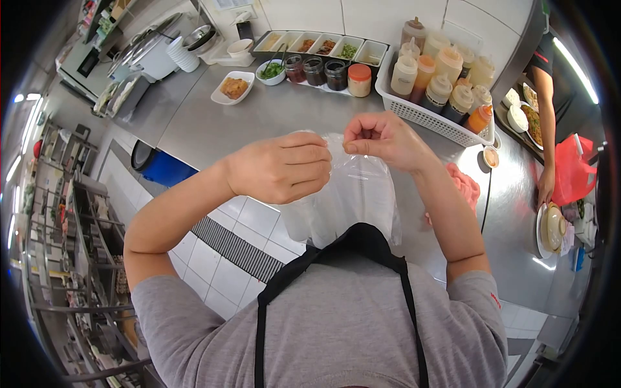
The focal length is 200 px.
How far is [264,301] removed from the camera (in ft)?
0.674

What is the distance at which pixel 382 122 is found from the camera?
0.206 m

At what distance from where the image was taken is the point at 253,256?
4.333 ft

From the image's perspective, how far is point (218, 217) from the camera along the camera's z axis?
145.6cm

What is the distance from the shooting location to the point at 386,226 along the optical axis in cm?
35.0

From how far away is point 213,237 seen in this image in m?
1.415

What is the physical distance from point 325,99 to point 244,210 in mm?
1098

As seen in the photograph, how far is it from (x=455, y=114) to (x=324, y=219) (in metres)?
0.412

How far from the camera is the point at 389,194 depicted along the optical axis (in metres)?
0.295

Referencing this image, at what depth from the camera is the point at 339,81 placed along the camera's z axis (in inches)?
19.85

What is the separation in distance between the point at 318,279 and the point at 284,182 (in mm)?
125

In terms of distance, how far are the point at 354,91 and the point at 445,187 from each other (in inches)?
15.74

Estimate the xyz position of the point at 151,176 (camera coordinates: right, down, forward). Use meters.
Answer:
(-1.082, -0.116, 1.078)

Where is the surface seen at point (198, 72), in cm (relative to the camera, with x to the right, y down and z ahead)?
(-54.2, -61.1, 76.2)

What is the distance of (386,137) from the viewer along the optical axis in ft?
0.694

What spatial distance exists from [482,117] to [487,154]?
151mm

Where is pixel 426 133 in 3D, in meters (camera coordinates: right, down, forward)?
(0.330, -0.164, 0.458)
